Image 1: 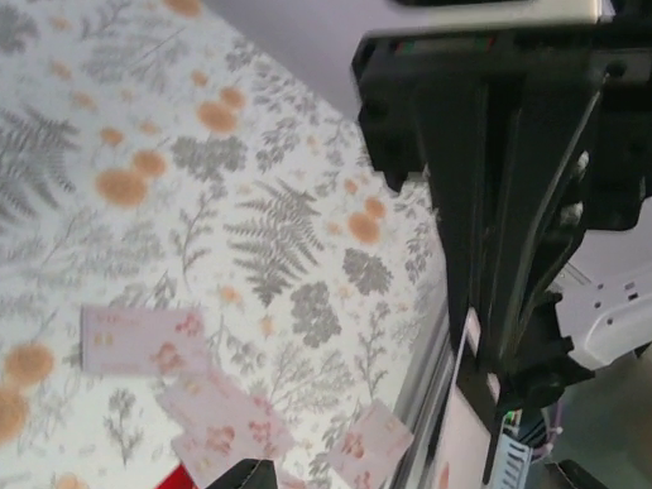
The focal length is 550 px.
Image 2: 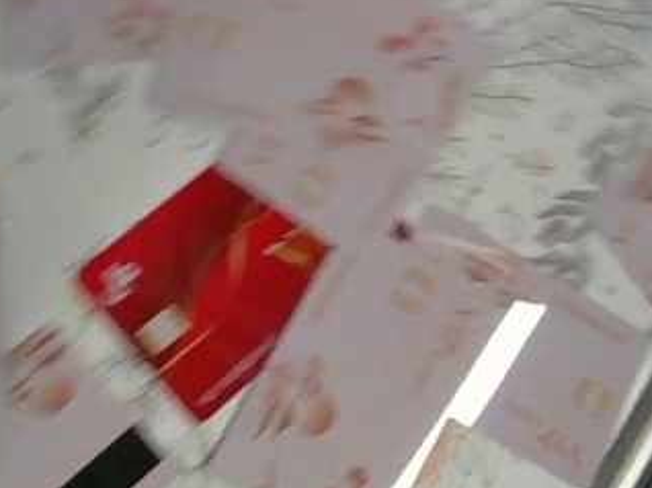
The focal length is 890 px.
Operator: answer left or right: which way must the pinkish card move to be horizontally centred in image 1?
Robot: right
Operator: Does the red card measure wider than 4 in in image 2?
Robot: no
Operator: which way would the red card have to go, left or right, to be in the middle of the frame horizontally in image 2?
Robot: right
